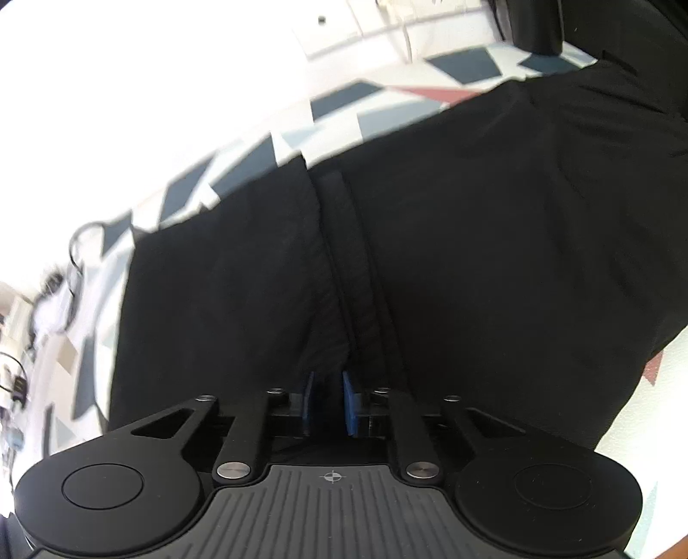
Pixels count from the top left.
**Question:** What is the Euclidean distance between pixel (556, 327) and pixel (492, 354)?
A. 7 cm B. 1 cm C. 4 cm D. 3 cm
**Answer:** C

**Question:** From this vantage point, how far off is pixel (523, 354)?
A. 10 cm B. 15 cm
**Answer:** B

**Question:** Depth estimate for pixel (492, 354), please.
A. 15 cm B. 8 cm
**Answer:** A

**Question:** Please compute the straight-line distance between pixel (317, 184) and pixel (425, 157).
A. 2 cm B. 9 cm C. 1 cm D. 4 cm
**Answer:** B

